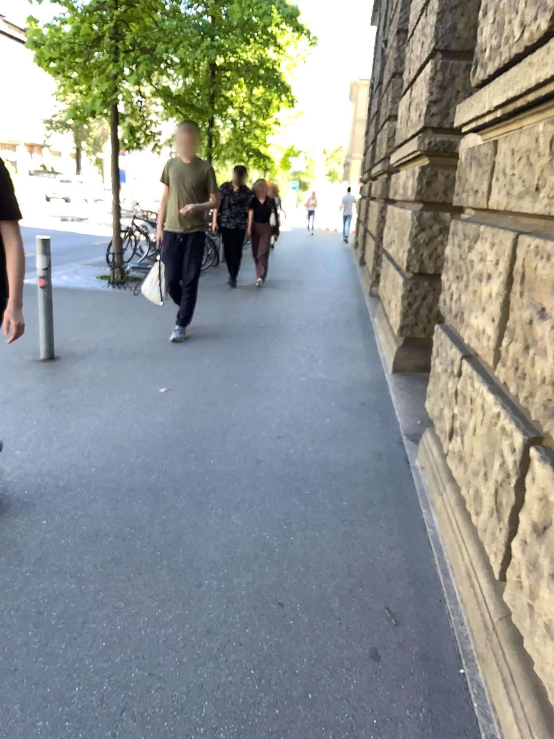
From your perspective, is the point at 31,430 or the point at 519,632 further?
the point at 31,430

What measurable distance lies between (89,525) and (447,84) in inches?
140

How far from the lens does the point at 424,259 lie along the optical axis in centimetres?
461

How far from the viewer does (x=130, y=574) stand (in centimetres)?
222

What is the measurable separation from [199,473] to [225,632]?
114cm

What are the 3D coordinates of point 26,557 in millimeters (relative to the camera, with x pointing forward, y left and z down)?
(2297, 933, 702)

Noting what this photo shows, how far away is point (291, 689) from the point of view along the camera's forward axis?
5.73ft

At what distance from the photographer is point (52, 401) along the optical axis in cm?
394

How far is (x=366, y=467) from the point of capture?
319 cm

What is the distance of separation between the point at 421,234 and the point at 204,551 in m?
3.17

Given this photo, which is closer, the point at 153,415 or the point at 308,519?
the point at 308,519

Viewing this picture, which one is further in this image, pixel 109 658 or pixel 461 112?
pixel 461 112

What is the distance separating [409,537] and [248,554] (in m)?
0.68

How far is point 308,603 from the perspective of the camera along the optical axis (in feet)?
6.97

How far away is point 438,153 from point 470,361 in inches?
99.2

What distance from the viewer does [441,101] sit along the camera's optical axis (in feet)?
14.1

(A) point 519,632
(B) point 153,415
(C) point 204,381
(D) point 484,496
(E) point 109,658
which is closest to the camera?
(A) point 519,632

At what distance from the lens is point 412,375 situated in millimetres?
4828

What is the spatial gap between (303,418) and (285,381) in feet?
2.56

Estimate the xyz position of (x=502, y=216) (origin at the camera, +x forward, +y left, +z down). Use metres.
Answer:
(2.08, -0.75, -0.50)

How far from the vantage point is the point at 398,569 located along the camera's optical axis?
235 centimetres

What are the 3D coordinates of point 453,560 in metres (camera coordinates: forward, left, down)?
(2.30, -0.65, 0.71)

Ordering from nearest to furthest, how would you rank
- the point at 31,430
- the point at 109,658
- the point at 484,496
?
the point at 109,658
the point at 484,496
the point at 31,430
